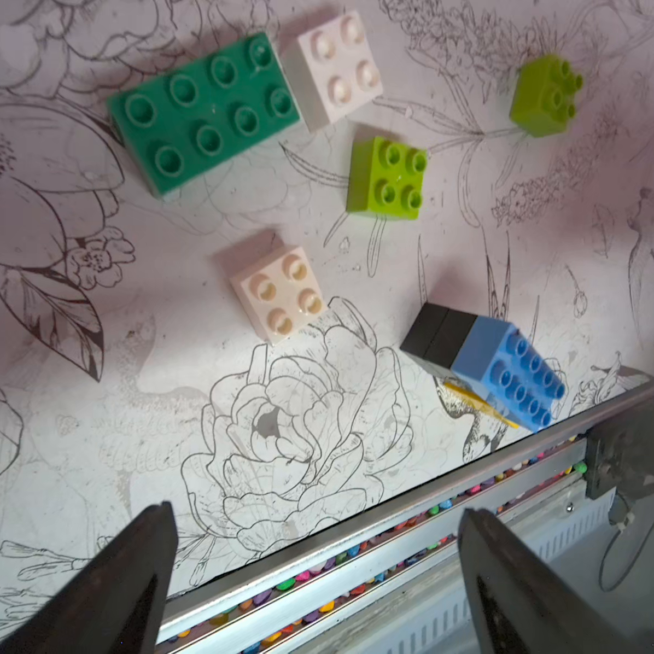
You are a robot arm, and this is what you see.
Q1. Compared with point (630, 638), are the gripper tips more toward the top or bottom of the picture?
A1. top

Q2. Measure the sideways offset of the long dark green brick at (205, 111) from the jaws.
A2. left 4.2 cm

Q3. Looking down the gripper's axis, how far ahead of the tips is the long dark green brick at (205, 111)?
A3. about 8.8 cm

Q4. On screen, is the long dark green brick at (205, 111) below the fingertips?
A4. no

